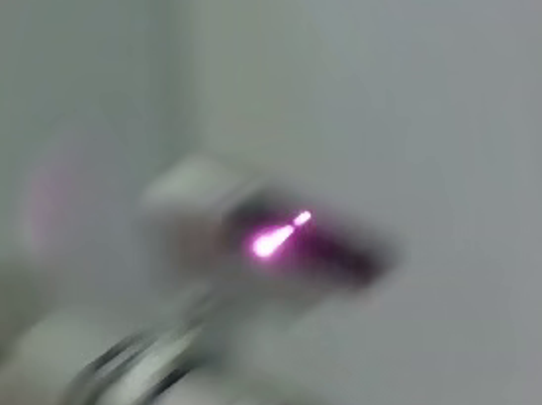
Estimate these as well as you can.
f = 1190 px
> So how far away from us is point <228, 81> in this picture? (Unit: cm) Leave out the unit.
93.5
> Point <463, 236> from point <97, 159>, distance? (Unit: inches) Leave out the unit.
13.0
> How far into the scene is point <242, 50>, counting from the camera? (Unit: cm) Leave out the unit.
92.1
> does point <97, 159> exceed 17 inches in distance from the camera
Yep
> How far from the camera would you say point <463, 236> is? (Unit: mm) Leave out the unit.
762
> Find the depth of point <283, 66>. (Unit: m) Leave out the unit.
0.885
